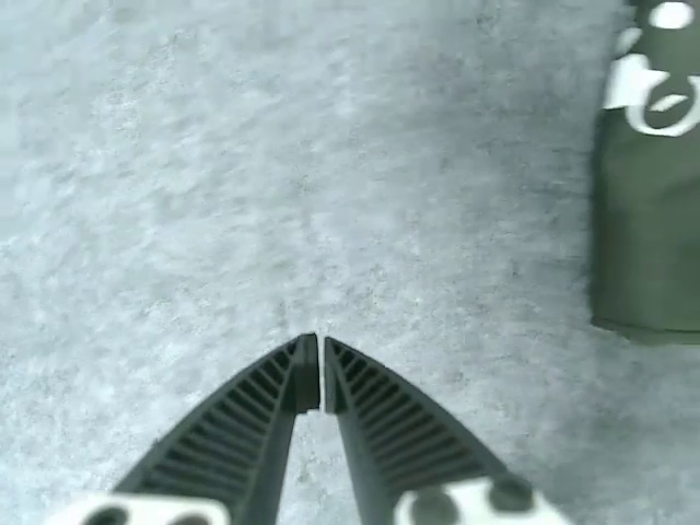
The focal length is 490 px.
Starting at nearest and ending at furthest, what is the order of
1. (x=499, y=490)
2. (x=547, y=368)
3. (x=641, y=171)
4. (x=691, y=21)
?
(x=499, y=490) → (x=691, y=21) → (x=641, y=171) → (x=547, y=368)

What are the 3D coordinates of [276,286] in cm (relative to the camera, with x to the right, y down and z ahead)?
(-3.8, 1.2, 26.3)

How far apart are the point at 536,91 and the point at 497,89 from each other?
19mm

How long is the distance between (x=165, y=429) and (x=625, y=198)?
0.265 m

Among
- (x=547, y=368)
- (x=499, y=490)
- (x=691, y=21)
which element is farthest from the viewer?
(x=547, y=368)

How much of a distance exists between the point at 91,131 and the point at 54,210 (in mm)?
48

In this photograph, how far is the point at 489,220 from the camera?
249mm

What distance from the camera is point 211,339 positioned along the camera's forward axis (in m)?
0.269

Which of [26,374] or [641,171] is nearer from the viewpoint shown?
[641,171]

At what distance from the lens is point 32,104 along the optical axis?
0.264m

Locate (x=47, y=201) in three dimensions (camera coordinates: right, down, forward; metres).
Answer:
(-0.163, -0.033, 0.268)

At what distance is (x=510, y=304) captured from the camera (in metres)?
0.253

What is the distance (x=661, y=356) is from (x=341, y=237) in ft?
0.563

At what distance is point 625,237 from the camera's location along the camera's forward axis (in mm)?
229

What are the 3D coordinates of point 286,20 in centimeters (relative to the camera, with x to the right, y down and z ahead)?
(-3.1, -12.1, 24.7)

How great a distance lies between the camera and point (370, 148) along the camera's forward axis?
9.85 inches

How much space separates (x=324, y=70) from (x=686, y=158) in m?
0.170

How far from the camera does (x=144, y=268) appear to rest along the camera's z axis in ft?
0.878

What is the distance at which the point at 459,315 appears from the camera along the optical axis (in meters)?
0.256

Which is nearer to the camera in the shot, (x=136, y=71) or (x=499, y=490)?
(x=499, y=490)

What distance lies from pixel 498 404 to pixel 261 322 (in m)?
0.132

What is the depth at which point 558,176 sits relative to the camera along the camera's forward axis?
0.800 ft

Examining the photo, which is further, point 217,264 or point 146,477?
point 217,264
